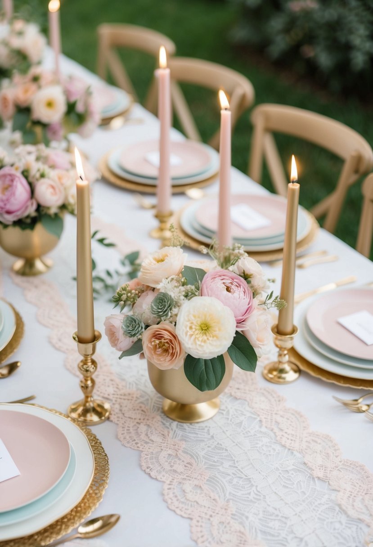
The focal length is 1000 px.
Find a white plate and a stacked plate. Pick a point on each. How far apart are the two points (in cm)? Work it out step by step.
White plate: at (248, 245), depth ≈ 209.0 cm
Stacked plate: at (245, 221), depth ≈ 218.9 cm
Offset across the image ≈ 5.5 cm
Depth offset = 218.9 − 209.0 = 9.9 cm
Total distance = √(offset across the image² + depth offset²) = √(5.5² + 9.9²) = 11.3 cm
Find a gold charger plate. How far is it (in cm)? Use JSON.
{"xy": [251, 253], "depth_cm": 207.4}
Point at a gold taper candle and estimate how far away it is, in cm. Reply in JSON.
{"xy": [83, 257], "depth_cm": 151.3}
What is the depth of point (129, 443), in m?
1.61
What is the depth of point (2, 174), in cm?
188.7
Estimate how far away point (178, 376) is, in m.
1.58
